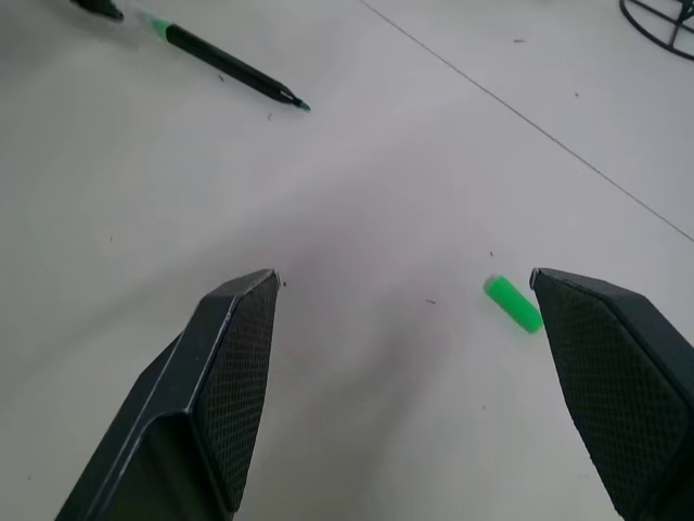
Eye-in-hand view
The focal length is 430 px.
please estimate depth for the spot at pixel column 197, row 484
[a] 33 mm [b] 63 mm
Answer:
b
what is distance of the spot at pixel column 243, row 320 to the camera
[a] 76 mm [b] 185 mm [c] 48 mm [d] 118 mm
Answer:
a
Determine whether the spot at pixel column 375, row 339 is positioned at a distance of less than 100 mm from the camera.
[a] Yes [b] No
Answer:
b
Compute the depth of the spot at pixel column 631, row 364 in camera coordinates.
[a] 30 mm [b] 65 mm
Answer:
b
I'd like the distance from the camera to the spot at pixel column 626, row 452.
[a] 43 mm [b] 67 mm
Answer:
b
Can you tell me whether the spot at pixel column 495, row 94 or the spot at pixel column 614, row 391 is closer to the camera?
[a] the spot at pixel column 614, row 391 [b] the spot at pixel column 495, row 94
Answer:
a
